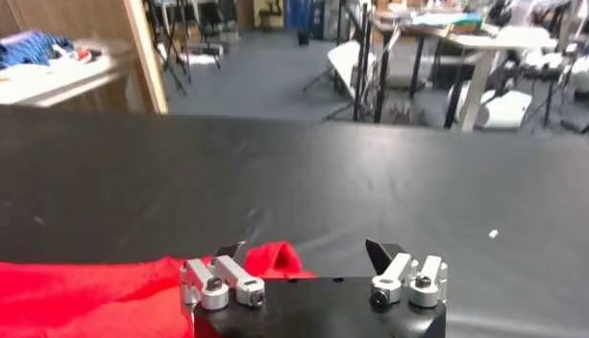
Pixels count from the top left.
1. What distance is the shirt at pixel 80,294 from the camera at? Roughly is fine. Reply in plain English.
From where the picture was taken, the shirt at pixel 80,294 is about 9 inches away.
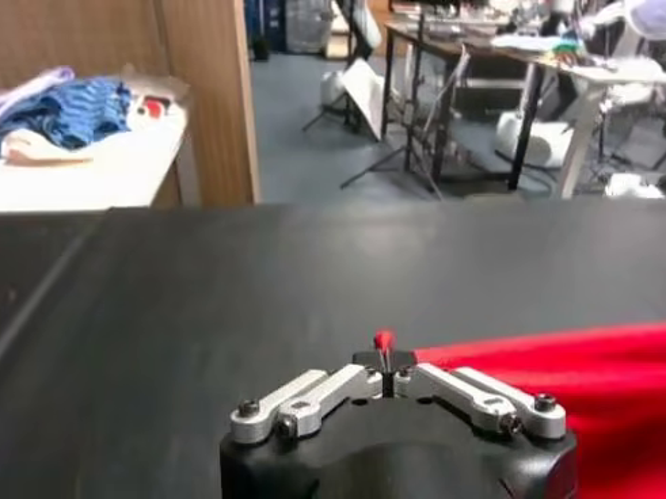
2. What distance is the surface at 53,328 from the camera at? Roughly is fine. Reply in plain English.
From where the picture was taken, the surface at 53,328 is about 15 inches away.
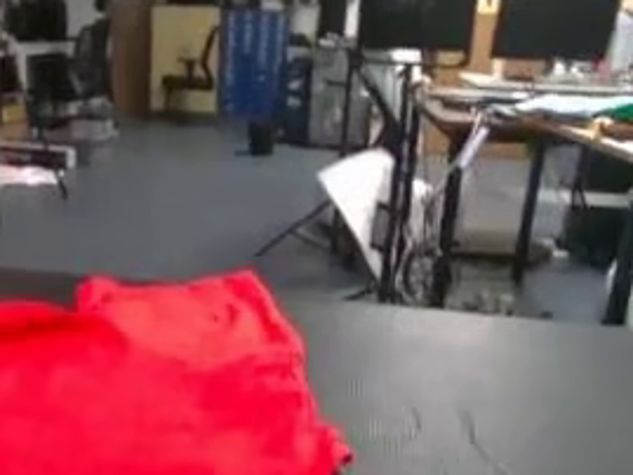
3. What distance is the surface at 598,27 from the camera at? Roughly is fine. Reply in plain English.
From where the picture was taken, the surface at 598,27 is about 154 inches away.
